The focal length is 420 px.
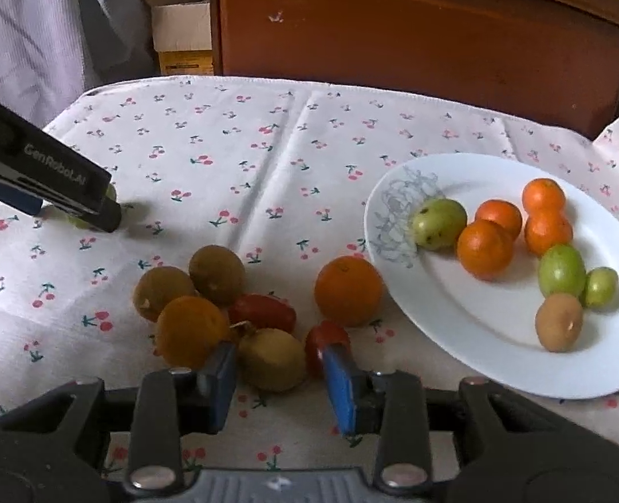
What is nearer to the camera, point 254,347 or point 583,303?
point 254,347

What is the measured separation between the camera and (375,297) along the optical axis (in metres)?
0.194

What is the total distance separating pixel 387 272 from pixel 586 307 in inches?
4.89

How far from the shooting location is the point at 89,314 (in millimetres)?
193

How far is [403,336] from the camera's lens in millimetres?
197

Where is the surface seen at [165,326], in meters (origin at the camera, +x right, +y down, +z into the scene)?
(-0.057, 0.030, 0.162)

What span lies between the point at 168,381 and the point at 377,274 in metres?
0.128

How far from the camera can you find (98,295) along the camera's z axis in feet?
0.663

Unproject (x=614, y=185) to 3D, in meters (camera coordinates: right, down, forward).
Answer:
(0.284, -0.060, 0.319)

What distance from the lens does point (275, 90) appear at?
39.1 cm

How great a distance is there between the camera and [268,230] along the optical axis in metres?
0.246

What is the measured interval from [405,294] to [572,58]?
0.325 m

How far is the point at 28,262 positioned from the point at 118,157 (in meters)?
0.121

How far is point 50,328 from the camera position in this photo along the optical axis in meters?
0.183

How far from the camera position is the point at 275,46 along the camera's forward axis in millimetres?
393

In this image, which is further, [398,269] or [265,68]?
[265,68]

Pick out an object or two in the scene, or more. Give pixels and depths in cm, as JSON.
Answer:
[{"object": "brown fruit", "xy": [272, 360], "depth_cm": 16.2}, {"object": "white plate", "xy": [484, 354], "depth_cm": 17.7}, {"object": "dark wooden cabinet", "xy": [427, 28], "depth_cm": 34.9}, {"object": "larger orange", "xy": [348, 291], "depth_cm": 19.1}]
